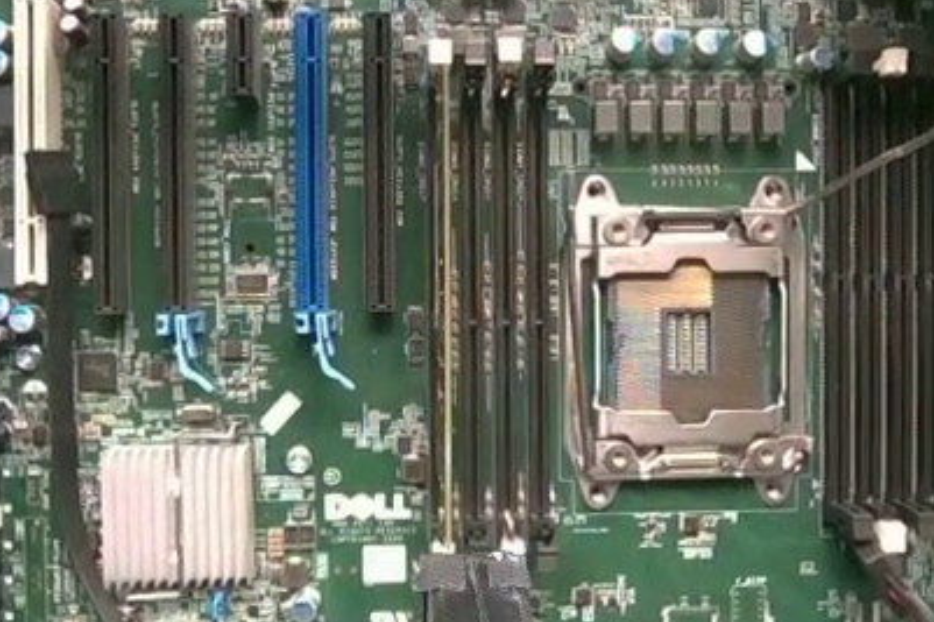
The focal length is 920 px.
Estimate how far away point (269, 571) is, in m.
0.284
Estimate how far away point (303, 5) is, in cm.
28.3
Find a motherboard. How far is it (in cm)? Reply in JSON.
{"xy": [455, 264], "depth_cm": 28.3}
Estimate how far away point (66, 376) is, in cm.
27.6
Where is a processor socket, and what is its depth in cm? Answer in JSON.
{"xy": [688, 299], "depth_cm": 28.5}
